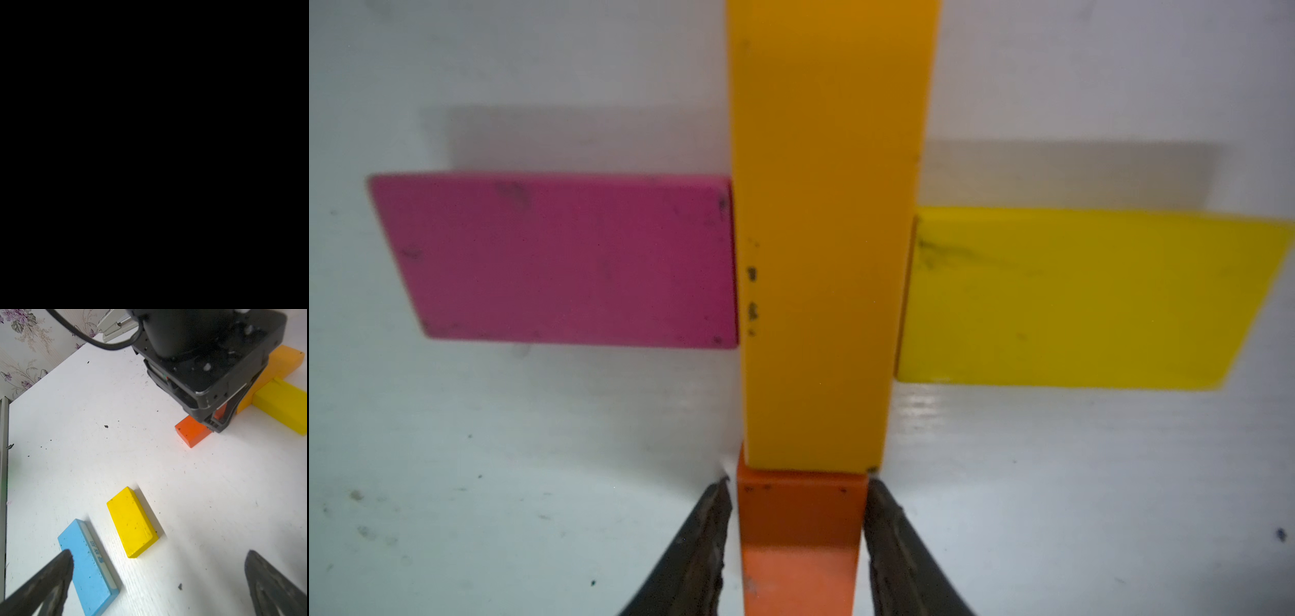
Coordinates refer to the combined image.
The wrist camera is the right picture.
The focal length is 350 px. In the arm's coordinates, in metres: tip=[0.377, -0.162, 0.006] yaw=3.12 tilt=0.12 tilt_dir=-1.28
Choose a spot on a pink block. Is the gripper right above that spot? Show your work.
Pink block: at (564, 260)
Going straight down, the gripper lands at: (797, 499)
Error right in the picture ~ -0.039 m
Error up in the picture ~ 0.066 m
Picture right, in the arm's axes = (cos(yaw), sin(yaw)) = (cos(3.12), sin(3.12)) = (-1.000, 0.022)
Picture up, in the arm's axes = (-sin(yaw), cos(yaw)) = (-0.022, -1.000)
Move = error right * picture right + error up * picture up = -0.039 * (-1.000, 0.022) + 0.066 * (-0.022, -1.000) = (0.038, -0.067) m
New position = tip + move = (0.377, -0.162) + (0.038, -0.067) = (0.415, -0.229) m
Length of the move = sqrt(0.038**2 + (-0.067)**2) = 0.077 m
Lined up (within 0.02 m)? 0.077 >= 0.02, so no
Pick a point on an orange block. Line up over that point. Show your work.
Orange block: at (801, 538)
Going straight down, the gripper lands at: (797, 499)
Error right in the picture ~ 0.002 m
Error up in the picture ~ 0.005 m (measured in the arm's xy plane; from this camera angle, the point appears below the landing spot)
Picture right, in the arm's axes = (cos(yaw), sin(yaw)) = (cos(3.12), sin(3.12)) = (-1.000, 0.022)
Picture up, in the arm's axes = (-sin(yaw), cos(yaw)) = (-0.022, -1.000)
Move = error right * picture right + error up * picture up = 0.002 * (-1.000, 0.022) + 0.005 * (-0.022, -1.000) = (-0.002, -0.005) m
New position = tip + move = (0.377, -0.162) + (-0.002, -0.005) = (0.375, -0.167) m
Length of the move = sqrt((-0.002)**2 + (-0.005)**2) = 0.005 m
Already lined up (within 0.02 m)? 0.005 < 0.02, so yes
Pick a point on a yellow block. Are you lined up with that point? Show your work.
Yellow block: at (1083, 304)
Going straight down, the gripper lands at: (797, 499)
Error right in the picture ~ 0.051 m
Error up in the picture ~ 0.059 m
Picture right, in the arm's axes = (cos(yaw), sin(yaw)) = (cos(3.12), sin(3.12)) = (-1.000, 0.022)
Picture up, in the arm's axes = (-sin(yaw), cos(yaw)) = (-0.022, -1.000)
Move = error right * picture right + error up * picture up = 0.051 * (-1.000, 0.022) + 0.059 * (-0.022, -1.000) = (-0.052, -0.058) m
New position = tip + move = (0.377, -0.162) + (-0.052, -0.058) = (0.325, -0.220) m
Length of the move = sqrt((-0.052)**2 + (-0.058)**2) = 0.078 m
Lined up (within 0.02 m)? 0.078 >= 0.02, so no
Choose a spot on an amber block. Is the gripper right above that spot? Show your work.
Amber block: at (826, 239)
Going straight down, the gripper lands at: (797, 499)
Error right in the picture ~ 0.006 m
Error up in the picture ~ 0.069 m
Picture right, in the arm's axes = (cos(yaw), sin(yaw)) = (cos(3.12), sin(3.12)) = (-1.000, 0.022)
Picture up, in the arm's axes = (-sin(yaw), cos(yaw)) = (-0.022, -1.000)
Move = error right * picture right + error up * picture up = 0.006 * (-1.000, 0.022) + 0.069 * (-0.022, -1.000) = (-0.008, -0.069) m
New position = tip + move = (0.377, -0.162) + (-0.008, -0.069) = (0.369, -0.231) m
Length of the move = sqrt((-0.008)**2 + (-0.069)**2) = 0.069 m
Lined up (within 0.02 m)? 0.069 >= 0.02, so no
